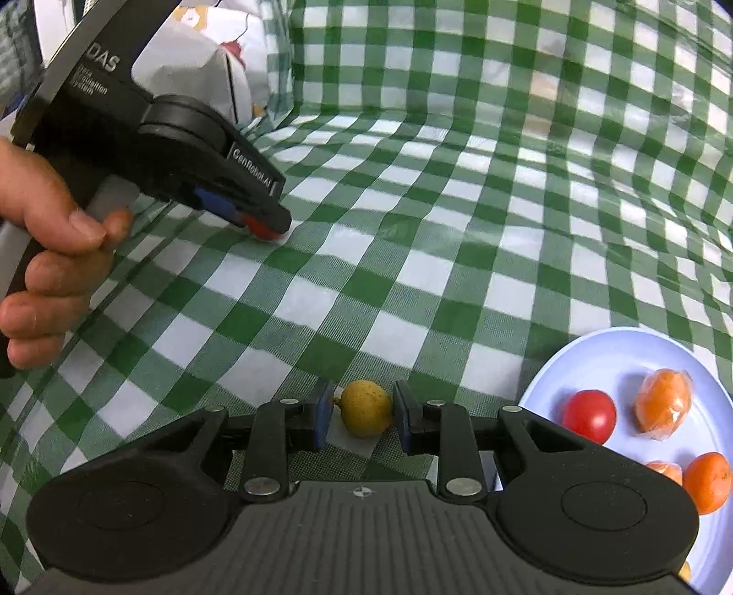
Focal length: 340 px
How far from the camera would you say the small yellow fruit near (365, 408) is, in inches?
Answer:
The small yellow fruit near (365, 408) sits about 5.1 inches away.
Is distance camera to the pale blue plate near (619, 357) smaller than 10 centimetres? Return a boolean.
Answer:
false
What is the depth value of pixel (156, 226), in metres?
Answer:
Somewhere near 0.272 metres.
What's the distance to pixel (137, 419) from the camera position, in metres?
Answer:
0.158 metres, roughly.
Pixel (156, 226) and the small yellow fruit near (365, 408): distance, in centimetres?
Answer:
Around 26.4 centimetres, point to point.
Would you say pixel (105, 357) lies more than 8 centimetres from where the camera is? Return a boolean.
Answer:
true
